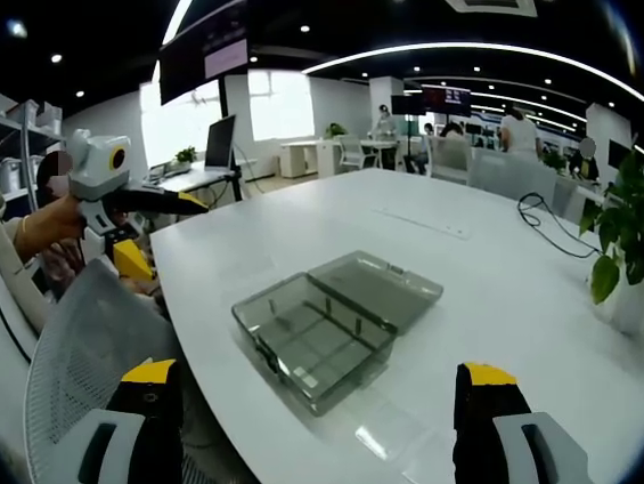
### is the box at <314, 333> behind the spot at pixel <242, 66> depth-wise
no

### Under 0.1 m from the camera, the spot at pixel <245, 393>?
no

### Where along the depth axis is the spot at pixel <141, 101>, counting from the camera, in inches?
120.9 in

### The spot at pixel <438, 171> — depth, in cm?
196.0 cm

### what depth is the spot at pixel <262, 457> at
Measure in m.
0.144 m

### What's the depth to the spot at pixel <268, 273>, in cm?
41.9 cm

